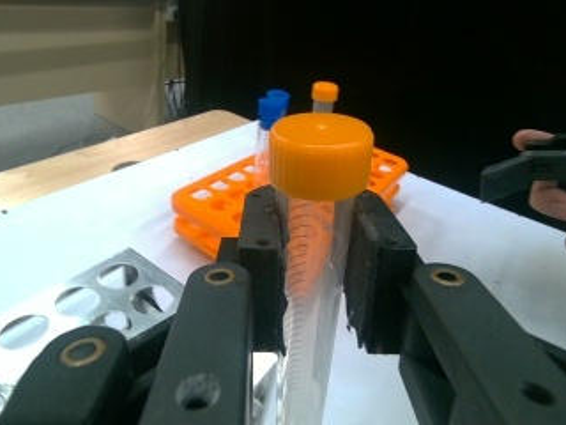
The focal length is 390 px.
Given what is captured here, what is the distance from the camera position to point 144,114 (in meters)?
1.85

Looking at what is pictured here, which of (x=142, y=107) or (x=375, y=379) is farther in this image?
(x=142, y=107)

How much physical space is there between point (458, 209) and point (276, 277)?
42.7cm

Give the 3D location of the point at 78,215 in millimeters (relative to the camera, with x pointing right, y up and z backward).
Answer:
(-182, -2, -335)

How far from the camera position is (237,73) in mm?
1411

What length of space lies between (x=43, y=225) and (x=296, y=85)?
1089mm

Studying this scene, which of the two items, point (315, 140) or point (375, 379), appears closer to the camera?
point (315, 140)

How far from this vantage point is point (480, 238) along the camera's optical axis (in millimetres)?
410

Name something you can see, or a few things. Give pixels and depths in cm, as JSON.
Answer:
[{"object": "orange-capped centrifuge tube", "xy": [319, 231], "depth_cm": 8.6}]

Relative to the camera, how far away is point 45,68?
138.9 centimetres

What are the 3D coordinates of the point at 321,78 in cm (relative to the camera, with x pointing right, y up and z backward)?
(11.9, 42.4, -122.2)

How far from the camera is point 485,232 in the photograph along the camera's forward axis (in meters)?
0.42

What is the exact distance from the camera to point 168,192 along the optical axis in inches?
15.31

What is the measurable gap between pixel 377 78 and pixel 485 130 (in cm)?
32.3

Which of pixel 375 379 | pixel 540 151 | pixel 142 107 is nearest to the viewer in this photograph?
pixel 375 379

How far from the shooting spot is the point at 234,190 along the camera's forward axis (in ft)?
1.05

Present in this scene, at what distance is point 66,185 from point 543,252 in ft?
1.68

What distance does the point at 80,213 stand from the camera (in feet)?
1.10
